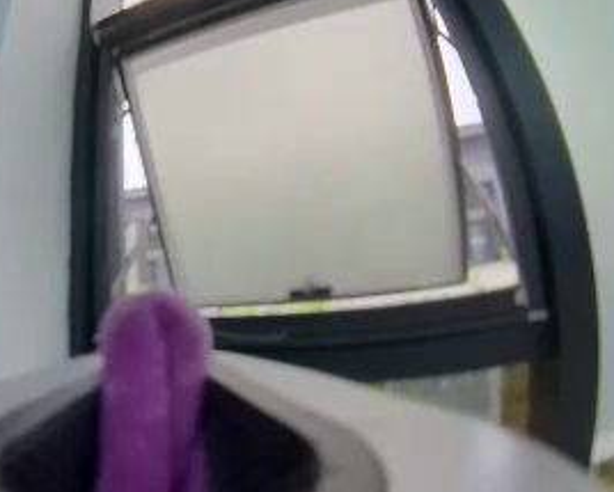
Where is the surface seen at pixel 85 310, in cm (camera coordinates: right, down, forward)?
(-43.3, 14.9, 60.4)

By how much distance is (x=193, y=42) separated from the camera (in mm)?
744

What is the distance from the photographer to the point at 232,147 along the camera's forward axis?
83.8 cm

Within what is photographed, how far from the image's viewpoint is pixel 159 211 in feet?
2.921

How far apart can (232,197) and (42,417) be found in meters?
0.843

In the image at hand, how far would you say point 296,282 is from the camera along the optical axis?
3.032 ft

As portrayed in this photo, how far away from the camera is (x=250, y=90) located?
0.797 metres

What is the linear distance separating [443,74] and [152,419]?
0.872 meters

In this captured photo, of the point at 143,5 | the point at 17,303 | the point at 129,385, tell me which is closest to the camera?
the point at 129,385

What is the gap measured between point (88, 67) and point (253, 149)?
472 millimetres

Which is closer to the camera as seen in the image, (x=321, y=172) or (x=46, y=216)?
(x=46, y=216)

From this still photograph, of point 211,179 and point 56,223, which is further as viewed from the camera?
point 211,179

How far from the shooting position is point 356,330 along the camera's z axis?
57.1cm

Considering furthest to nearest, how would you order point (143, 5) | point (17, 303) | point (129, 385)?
1. point (143, 5)
2. point (17, 303)
3. point (129, 385)

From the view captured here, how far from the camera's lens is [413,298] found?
2.961 ft

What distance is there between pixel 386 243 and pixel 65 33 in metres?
0.950

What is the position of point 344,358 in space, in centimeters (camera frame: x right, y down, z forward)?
(6.6, 17.9, 58.6)

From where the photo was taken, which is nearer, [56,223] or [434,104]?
[56,223]

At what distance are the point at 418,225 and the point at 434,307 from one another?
342mm

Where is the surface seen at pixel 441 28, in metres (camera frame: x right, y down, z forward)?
(0.321, -0.440, 0.696)

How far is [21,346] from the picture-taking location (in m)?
0.460

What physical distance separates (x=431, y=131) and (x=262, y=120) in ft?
1.299

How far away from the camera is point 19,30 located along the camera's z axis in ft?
1.441
